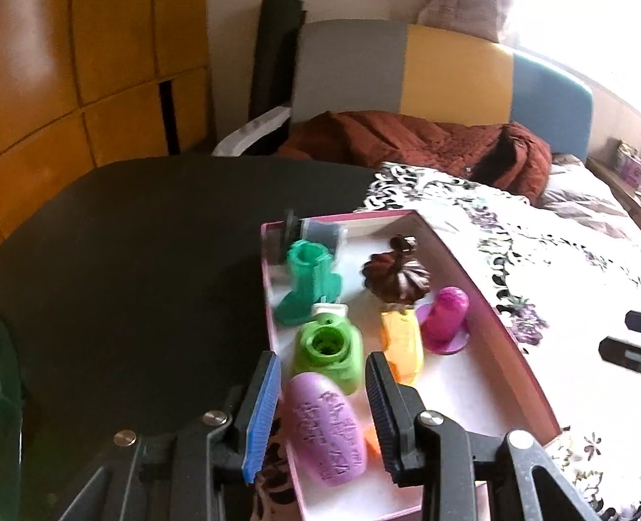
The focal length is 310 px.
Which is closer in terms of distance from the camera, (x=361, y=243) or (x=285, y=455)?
(x=285, y=455)

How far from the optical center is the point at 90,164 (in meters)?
0.706

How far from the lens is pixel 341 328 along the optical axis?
0.695 feet

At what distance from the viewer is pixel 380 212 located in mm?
356

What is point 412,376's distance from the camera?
19.9 centimetres

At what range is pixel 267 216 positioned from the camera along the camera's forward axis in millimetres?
404

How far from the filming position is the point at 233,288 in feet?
0.984

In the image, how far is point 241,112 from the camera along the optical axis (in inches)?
51.76

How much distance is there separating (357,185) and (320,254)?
0.255 m

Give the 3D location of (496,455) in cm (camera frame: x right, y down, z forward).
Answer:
(4.7, 5.1, 6.0)

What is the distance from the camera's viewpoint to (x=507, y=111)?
2.619ft

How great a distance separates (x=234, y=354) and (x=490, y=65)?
3.611 feet

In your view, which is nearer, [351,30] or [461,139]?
[461,139]

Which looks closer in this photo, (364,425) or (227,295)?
(364,425)

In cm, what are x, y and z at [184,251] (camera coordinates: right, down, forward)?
(-16.5, -1.2, 34.6)

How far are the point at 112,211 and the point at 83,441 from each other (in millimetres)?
393

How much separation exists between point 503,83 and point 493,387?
1.012 metres

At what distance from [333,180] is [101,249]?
0.374 m

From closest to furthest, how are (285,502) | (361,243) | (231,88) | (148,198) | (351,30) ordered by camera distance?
(285,502) < (361,243) < (148,198) < (351,30) < (231,88)

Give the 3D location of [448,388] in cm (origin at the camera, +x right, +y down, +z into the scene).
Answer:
(10.1, 9.9, 21.1)

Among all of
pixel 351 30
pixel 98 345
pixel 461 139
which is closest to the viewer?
pixel 98 345

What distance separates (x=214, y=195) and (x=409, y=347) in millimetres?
376

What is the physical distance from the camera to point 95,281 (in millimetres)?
305
